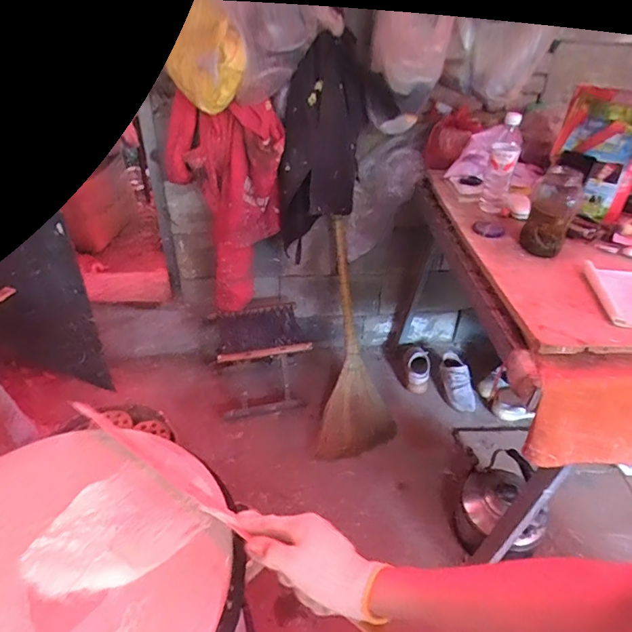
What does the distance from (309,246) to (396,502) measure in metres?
0.910

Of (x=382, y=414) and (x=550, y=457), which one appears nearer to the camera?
(x=550, y=457)

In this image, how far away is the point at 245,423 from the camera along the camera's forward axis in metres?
1.638

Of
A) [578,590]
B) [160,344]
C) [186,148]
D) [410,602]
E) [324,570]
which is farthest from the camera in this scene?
[160,344]

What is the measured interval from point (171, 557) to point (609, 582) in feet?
1.316

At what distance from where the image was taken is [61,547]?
503 mm

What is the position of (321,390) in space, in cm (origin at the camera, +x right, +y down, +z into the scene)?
(1.9, 28.5, 181.6)

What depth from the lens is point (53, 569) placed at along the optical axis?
0.486 metres

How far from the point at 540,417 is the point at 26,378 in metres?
1.795

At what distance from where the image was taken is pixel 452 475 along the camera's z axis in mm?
1534

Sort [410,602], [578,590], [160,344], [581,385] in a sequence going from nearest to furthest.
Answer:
[578,590] < [410,602] < [581,385] < [160,344]

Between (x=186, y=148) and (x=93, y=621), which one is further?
(x=186, y=148)

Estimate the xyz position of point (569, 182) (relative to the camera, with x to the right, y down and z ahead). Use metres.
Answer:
(0.534, -0.281, 1.002)

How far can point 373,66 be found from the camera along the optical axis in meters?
1.177

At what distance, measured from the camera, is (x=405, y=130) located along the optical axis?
1.359 m

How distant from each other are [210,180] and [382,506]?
109.2 centimetres

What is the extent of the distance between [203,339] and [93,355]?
59.8 centimetres

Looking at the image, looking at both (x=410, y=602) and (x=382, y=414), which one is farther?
(x=382, y=414)

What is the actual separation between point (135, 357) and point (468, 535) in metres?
1.395

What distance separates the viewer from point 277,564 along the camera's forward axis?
452 mm

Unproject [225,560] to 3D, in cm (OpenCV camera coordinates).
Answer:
(-9.7, 26.1, 50.9)

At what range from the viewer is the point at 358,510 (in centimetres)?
139.3

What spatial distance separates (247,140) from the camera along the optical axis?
1.309 m
